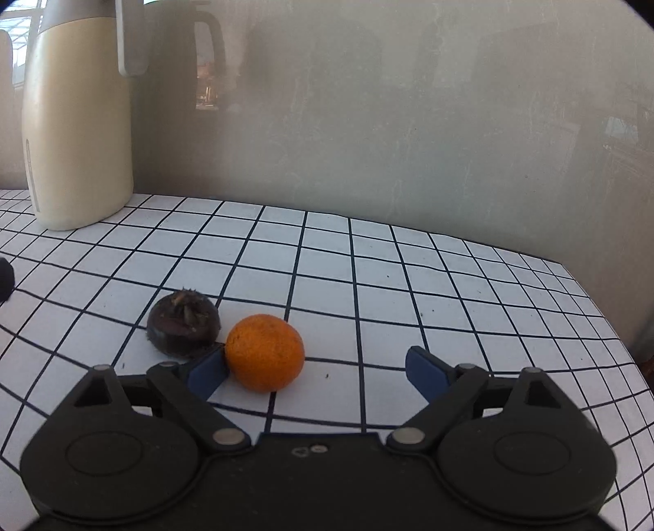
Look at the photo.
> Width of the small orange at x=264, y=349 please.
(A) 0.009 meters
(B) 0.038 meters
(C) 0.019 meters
B
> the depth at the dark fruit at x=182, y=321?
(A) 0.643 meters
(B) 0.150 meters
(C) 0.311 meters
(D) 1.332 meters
B
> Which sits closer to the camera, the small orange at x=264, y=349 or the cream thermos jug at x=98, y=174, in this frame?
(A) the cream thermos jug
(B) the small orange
B
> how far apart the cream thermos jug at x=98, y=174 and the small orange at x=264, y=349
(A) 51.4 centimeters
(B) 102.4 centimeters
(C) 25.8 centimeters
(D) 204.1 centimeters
C
